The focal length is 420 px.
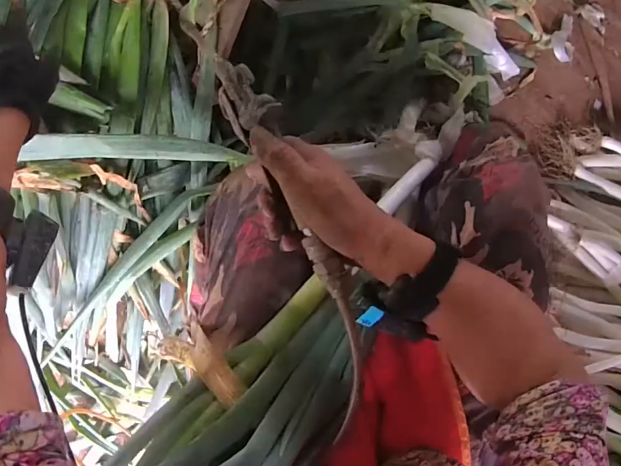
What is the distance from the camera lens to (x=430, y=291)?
11.38 inches

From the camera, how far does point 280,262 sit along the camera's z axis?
0.408 m

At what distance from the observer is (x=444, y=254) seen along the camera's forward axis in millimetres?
293

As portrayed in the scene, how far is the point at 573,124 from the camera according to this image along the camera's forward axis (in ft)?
2.387

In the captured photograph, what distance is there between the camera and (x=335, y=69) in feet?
2.384

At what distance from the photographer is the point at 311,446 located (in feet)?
1.090

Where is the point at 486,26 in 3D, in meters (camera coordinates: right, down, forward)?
(0.350, -0.355, 0.658)

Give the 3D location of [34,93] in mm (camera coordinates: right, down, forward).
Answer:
(-234, -122, 290)

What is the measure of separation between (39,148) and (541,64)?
88.2cm

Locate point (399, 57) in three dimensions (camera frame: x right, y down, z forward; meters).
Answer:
(0.168, -0.290, 0.667)

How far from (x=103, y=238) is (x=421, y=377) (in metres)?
0.416

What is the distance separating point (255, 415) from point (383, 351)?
147mm

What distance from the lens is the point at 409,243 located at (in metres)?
0.290

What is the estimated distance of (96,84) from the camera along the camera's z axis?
1.397 feet

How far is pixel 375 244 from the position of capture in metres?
0.289

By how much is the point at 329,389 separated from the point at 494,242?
19.0 cm
